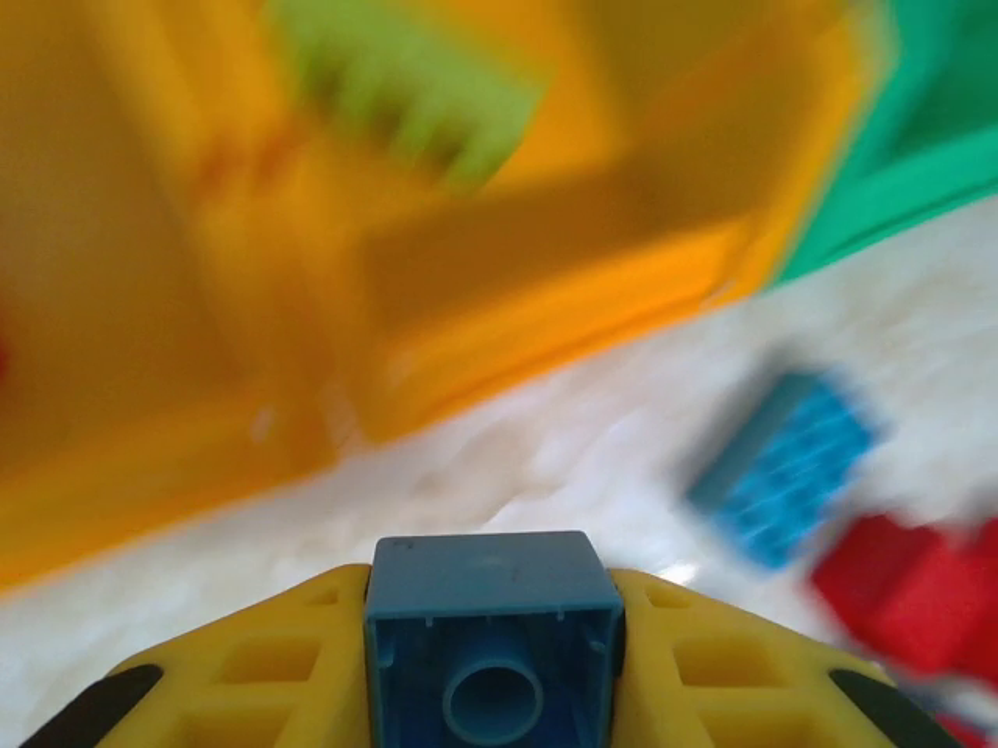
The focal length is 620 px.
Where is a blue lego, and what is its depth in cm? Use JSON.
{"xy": [493, 642], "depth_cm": 7.8}
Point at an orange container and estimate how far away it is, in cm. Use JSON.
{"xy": [234, 289], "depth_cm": 9.4}
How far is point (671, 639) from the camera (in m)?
0.07
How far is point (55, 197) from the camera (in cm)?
14.9
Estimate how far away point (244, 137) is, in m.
0.09
